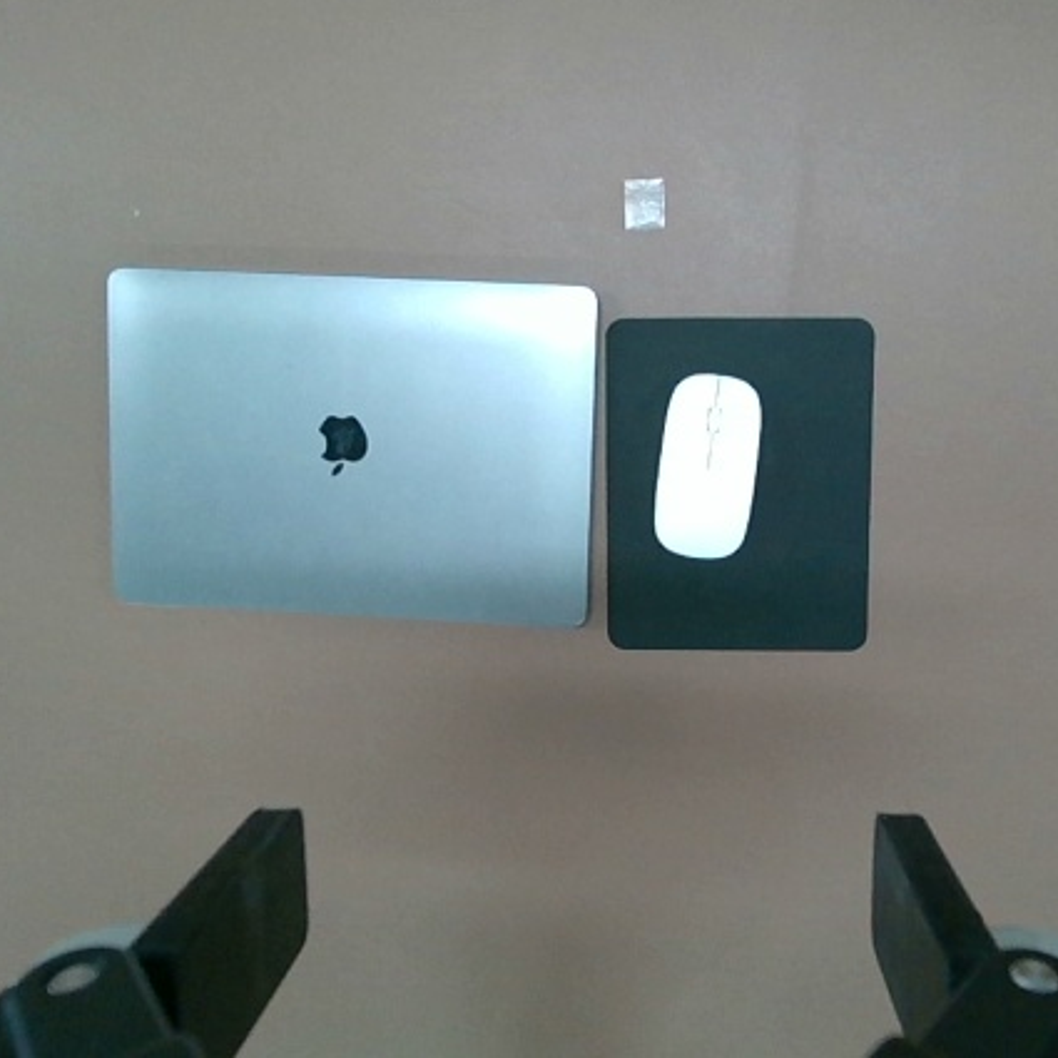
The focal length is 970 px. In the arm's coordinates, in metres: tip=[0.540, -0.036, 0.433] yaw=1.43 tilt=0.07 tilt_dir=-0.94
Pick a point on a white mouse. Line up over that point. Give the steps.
White mouse: pixel (713, 411)
Going straight down, the gripper lands at: (672, 473)
Error right in the picture: about 0.026 m
Error up in the picture: about 0.038 m
Picture right, in the arm's axes = (cos(yaw), sin(yaw)) = (cos(1.43), sin(1.43)) = (0.140, 0.990)
Picture up, in the arm's axes = (-sin(yaw), cos(yaw)) = (-0.990, 0.140)
Move = error right * picture right + error up * picture up = 0.026 * (0.140, 0.990) + 0.038 * (-0.990, 0.140) = (-0.034, 0.031) m
Target = tip + move = (0.540, -0.036) + (-0.034, 0.031) = (0.506, -0.005) m
Distance to move = sqrt((-0.034)^2 + 0.031^2) = 0.046 m
Lined up before moving (within 0.02 m)? 0.046 >= 0.02, so no
